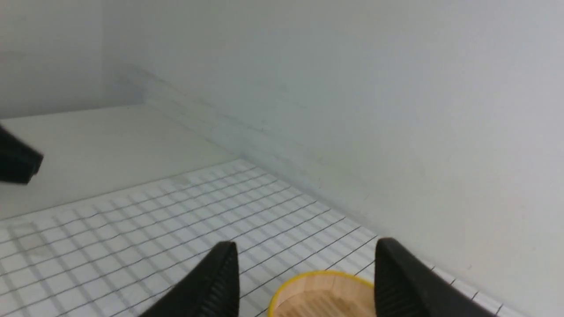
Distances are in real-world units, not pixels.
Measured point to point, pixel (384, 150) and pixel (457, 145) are 6.6 inches apart.
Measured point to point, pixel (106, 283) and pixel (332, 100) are 25.0 inches apart.
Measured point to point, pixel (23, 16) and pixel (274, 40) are 37.7 inches apart.
